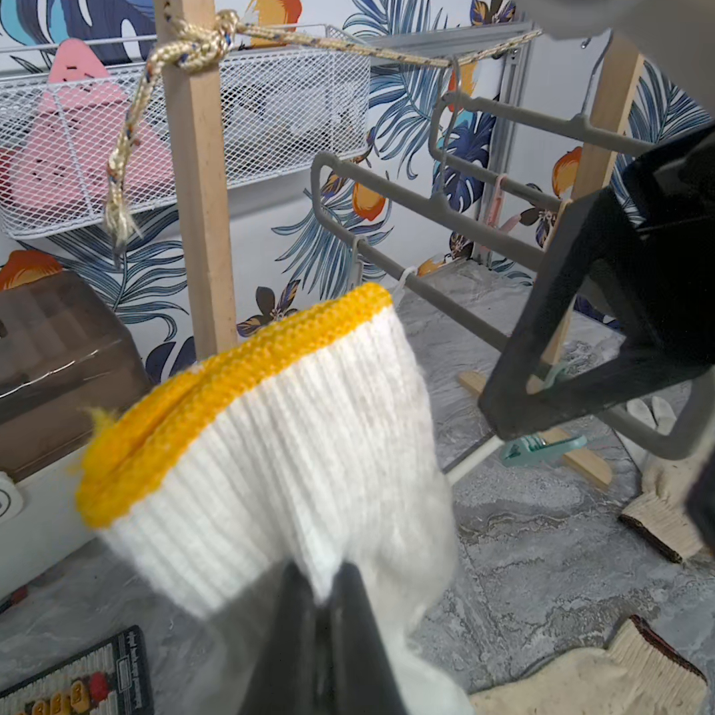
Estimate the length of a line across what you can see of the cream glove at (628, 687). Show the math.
Physical size ≈ 17.0 cm
Opposite edges: (497, 687), (706, 687)
Size in the image = 706 - 497 = 209 px
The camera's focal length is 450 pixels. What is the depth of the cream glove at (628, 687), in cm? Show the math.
Distance = focal length * physical size / size in the image = 450 * 17.0 / 209 = 36.6 cm
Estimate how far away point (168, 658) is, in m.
0.40
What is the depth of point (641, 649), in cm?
39.4
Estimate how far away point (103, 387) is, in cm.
41.4
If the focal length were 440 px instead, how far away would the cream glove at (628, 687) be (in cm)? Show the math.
Distance = focal length * physical size / size in the image = 440 * 17.0 / 209 = 35.8 cm
